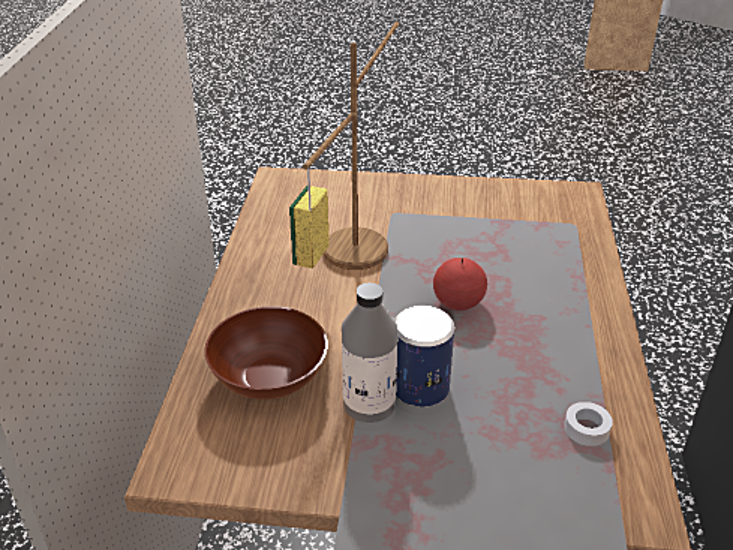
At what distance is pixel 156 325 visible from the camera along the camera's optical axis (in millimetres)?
1353

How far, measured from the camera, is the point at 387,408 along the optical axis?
3.361 ft

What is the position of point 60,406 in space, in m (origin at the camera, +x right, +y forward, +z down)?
(-0.378, 1.010, 0.163)

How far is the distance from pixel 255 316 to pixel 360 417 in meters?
0.210

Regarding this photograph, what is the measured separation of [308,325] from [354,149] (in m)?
0.273

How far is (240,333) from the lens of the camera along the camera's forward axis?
111.6 centimetres

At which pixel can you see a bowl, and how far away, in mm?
[266,351], 1123 mm

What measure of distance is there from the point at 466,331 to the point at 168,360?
0.556 meters

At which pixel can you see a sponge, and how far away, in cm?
(309,227), 110.0 cm

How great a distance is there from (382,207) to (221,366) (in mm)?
472

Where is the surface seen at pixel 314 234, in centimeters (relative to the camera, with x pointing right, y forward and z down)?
(-7.1, 111.4, -5.5)

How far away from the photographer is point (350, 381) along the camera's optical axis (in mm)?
998

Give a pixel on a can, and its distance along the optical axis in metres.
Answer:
[423,355], 0.991 metres

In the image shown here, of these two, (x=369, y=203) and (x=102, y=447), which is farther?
(x=369, y=203)

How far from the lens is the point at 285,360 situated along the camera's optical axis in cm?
111.2

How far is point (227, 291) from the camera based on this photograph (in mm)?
1237

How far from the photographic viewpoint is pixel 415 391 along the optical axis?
102.8cm

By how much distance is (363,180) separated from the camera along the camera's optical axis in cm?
149.3

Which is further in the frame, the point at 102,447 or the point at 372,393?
the point at 102,447
